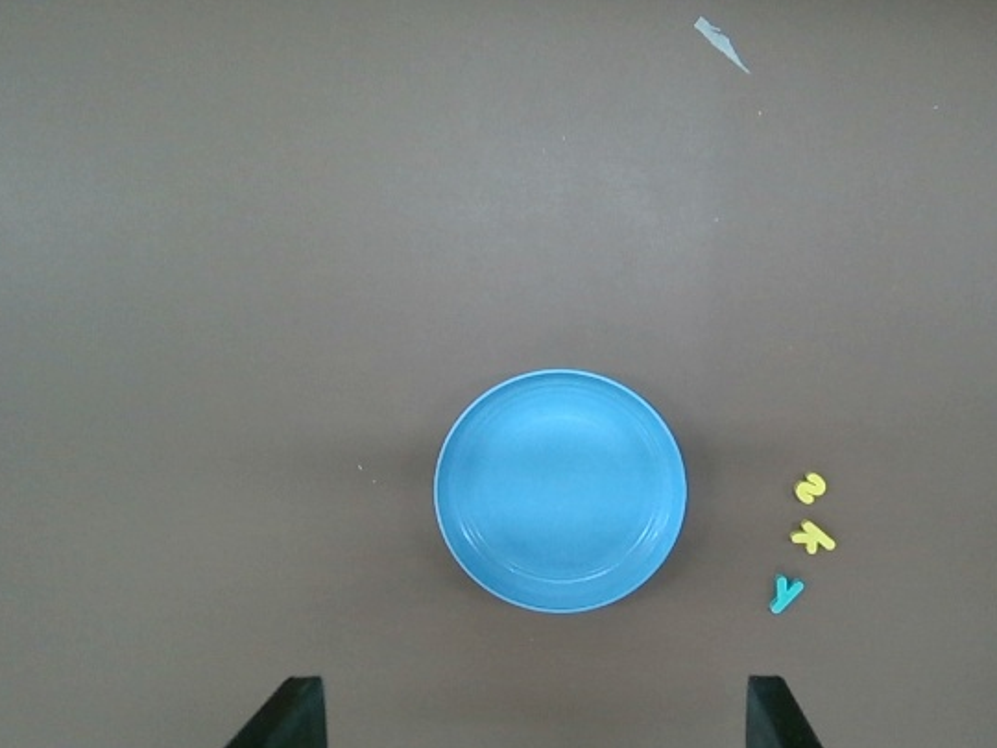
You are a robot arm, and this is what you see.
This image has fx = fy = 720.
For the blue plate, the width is 19.8 cm.
